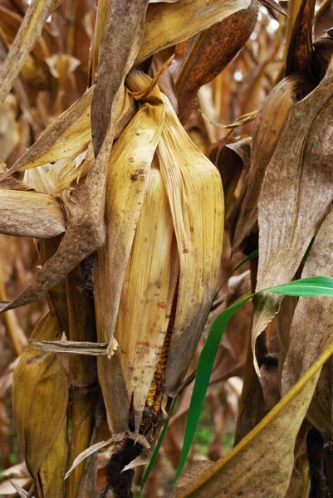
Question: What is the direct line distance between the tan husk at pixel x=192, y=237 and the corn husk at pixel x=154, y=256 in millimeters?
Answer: 27 mm

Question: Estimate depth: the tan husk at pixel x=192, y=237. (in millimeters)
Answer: 515 mm

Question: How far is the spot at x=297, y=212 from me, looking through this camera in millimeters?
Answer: 536 mm

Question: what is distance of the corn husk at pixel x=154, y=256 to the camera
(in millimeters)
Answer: 513 mm

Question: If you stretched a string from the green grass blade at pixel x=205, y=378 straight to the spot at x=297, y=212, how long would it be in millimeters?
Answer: 127 mm

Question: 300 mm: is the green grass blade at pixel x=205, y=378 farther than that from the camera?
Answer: Yes

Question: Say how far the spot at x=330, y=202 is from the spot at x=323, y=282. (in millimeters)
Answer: 85 mm

